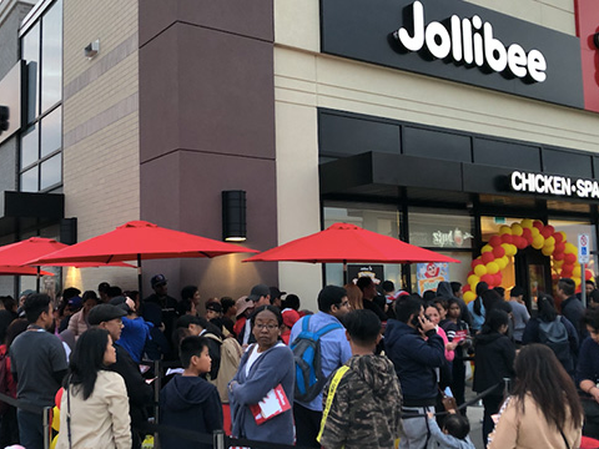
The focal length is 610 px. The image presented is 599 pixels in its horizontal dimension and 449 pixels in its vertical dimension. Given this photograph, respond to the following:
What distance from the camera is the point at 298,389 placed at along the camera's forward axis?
17.5 ft

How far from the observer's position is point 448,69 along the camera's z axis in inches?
574

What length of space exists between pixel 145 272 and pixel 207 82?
12.4 ft

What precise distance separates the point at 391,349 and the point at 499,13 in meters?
12.6

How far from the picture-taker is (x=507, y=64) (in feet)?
51.2

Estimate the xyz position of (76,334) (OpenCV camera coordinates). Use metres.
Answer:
(-2.92, 1.45, 7.86)

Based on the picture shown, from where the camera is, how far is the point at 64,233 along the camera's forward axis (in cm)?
1434

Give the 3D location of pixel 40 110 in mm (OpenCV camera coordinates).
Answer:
(-7386, -3258, 17060)

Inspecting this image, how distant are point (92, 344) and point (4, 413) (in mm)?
2758

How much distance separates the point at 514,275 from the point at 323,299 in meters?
12.4

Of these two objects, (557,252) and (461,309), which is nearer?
(461,309)

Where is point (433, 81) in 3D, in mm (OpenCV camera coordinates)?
(3169, -3383, 14596)

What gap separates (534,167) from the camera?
53.7ft

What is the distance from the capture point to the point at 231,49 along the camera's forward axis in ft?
37.8

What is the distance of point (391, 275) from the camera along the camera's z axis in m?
13.7

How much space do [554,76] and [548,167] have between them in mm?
2500

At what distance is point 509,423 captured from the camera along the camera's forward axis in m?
3.57

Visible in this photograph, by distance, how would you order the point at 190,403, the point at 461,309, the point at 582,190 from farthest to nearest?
the point at 582,190
the point at 461,309
the point at 190,403

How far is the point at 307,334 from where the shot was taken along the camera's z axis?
18.0 ft

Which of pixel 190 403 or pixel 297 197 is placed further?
pixel 297 197

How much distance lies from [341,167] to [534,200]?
216 inches

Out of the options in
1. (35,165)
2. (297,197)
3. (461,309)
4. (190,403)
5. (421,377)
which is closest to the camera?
(190,403)
